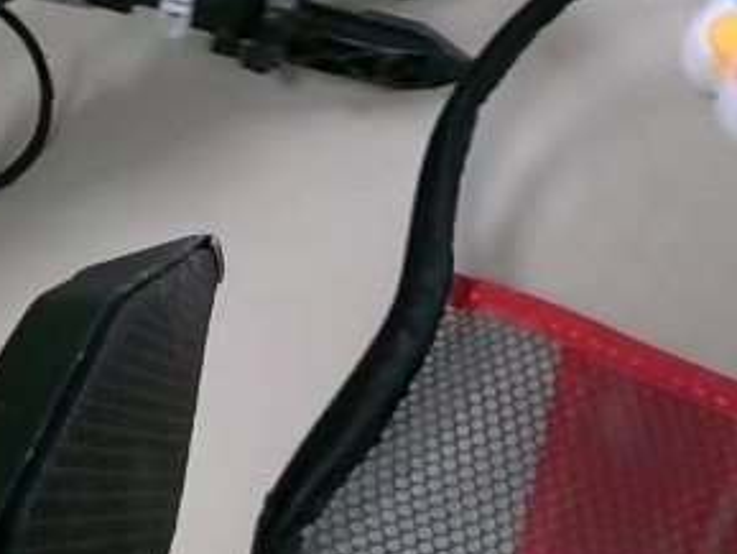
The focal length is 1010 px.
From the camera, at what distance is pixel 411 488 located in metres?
0.277

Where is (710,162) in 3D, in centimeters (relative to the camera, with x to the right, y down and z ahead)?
(11.8, -3.9, 33.4)

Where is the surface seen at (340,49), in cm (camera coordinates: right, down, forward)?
(-1.0, -8.7, 37.7)

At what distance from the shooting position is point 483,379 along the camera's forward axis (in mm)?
293

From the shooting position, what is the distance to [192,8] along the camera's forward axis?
0.370m

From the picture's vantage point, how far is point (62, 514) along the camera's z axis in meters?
0.069

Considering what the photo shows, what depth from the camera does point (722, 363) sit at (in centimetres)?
28.6

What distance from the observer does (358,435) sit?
11.25 inches

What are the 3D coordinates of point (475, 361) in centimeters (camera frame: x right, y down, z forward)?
(3.2, 2.5, 29.7)

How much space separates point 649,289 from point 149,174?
0.186 meters

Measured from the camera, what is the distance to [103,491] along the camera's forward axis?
75 millimetres

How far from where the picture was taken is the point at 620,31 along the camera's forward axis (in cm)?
38.2

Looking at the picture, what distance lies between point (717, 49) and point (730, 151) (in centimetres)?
3.6

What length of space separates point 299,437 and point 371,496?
3.2 cm

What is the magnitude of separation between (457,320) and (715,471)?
0.284ft

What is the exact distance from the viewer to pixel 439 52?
0.374 m

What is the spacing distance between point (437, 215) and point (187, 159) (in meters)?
0.110
